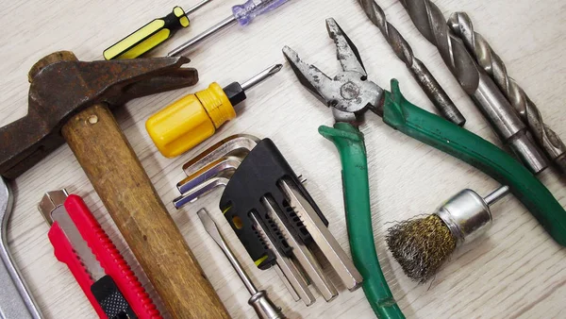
Prompt: is the screwdriver metal shaft at (261,76) closer than 21 cm to the camera
a) Yes
b) No
Response: b

Prompt: What's the camera's distance to the wire cup brush?
a) 8.3 cm
b) 14.5 cm
c) 25.4 cm
d) 44.3 cm
Response: d

Prompt: What's the distance to the screwdriver with black and yellow handle at (199,114) from the camera position?
a) 24.7 cm
b) 48.0 cm
Response: b

Prompt: Would you say the hammer claw at (157,85) lies more than 80 cm from where the camera is?
a) Yes
b) No
Response: b

Prompt: Now find how far the screwdriver with black and yellow handle at (199,114) is from the wire cup brush at (441,232).
a) 15.7 cm
b) 33.3 cm
c) 70.9 cm
Response: a

Prompt: I want to know how far the hammer claw at (157,85) is from the point at (491,0).
a) 44.3 cm
b) 21.8 cm
c) 90.3 cm
Response: b

Prompt: Depth to the pliers metal jaw at (343,84), please.
a) 48.1 cm
b) 24.0 cm
c) 193.2 cm
d) 96.4 cm
Response: a

